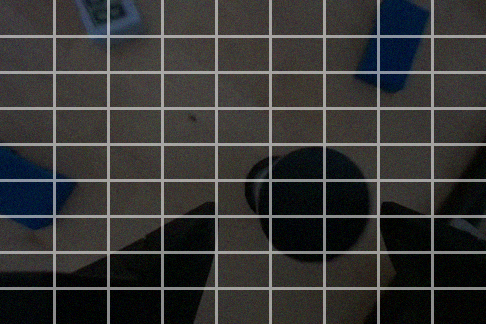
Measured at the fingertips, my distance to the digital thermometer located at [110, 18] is eighteen centimetres.
